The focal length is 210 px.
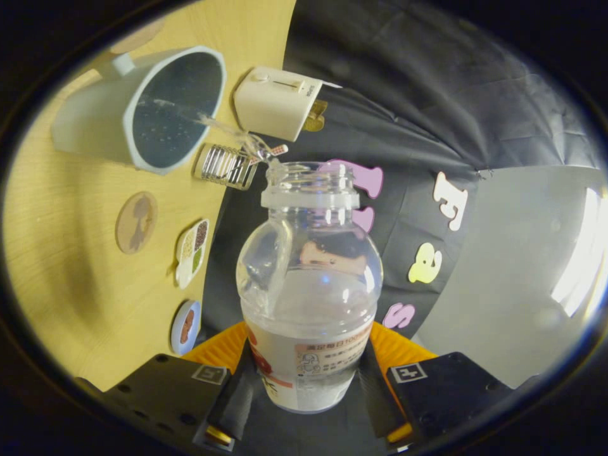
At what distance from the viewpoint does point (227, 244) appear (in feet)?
2.41

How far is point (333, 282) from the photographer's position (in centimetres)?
7.5

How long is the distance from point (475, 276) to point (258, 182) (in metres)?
1.51

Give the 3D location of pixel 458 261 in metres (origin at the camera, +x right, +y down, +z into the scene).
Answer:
(1.020, 0.244, 1.087)

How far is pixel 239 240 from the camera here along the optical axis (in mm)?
742

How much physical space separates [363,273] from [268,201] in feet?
0.17

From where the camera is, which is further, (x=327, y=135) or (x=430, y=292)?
(x=430, y=292)

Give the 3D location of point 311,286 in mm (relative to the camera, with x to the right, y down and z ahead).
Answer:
(3, 25, 75)

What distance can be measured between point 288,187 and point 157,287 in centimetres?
30.2

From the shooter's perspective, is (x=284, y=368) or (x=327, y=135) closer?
(x=284, y=368)

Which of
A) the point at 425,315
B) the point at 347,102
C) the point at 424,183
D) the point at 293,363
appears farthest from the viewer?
the point at 425,315

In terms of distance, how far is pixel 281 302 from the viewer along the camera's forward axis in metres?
0.07

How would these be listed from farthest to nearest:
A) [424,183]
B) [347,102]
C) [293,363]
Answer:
[424,183] → [347,102] → [293,363]

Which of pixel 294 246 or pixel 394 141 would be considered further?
pixel 394 141

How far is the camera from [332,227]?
0.273ft

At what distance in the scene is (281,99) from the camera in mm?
318

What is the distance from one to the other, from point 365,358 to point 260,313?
0.06 meters

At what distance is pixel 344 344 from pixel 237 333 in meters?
0.07

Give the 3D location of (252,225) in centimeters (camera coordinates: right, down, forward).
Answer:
(-18.9, -1.0, 74.6)

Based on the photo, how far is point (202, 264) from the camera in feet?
1.69

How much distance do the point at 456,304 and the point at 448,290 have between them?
0.17 meters

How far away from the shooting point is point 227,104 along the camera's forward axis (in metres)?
0.32

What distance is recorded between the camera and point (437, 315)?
1.16 meters
